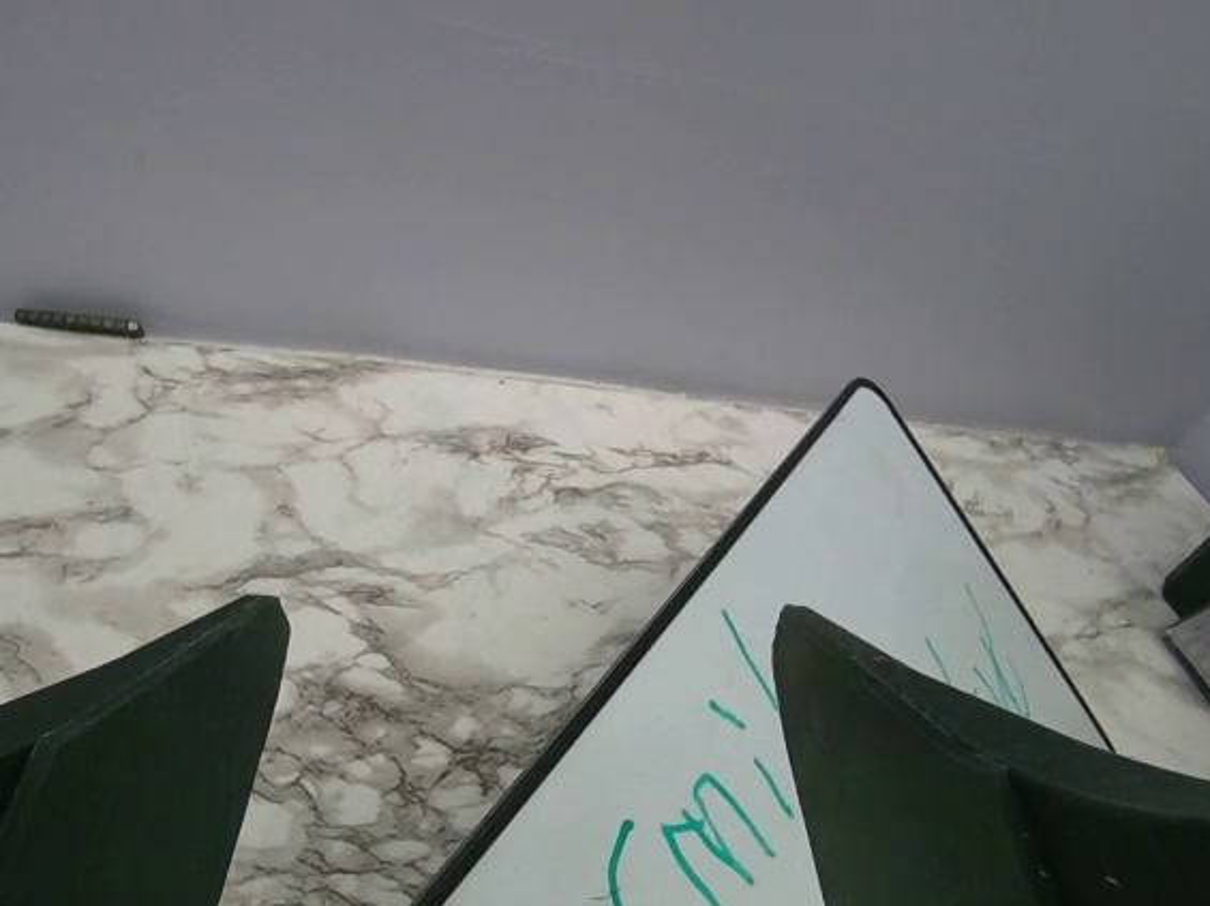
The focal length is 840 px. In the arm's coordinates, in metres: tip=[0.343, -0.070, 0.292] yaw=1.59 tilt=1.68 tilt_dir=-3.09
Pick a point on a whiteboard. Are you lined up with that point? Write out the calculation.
Whiteboard: at (637, 887)
Going straight down, the gripper lands at: (435, 865)
Gap right in the image ≈ 0.062 m
Gap up in the image ≈ 0.010 m (measured parallel to the ground, though from here the point appears below the landing spot)
Image right, in the arm's axes = (cos(yaw), sin(yaw)) = (cos(1.59), sin(1.59)) = (-0.019, 1.000)
Image up, in the arm's axes = (-sin(yaw), cos(yaw)) = (-1.000, -0.019)
Move = gap right × image right + gap up × image up = 0.062 × (-0.019, 1.000) + 0.010 × (-1.000, -0.019) = (-0.011, 0.062) m
Goal = tip + move = (0.343, -0.070) + (-0.011, 0.062) = (0.332, -0.008) m
Distance to move = √((-0.011)² + 0.062²) = 0.063 m
Lined up (within 0.02 m)? 0.063 ≥ 0.02, so no
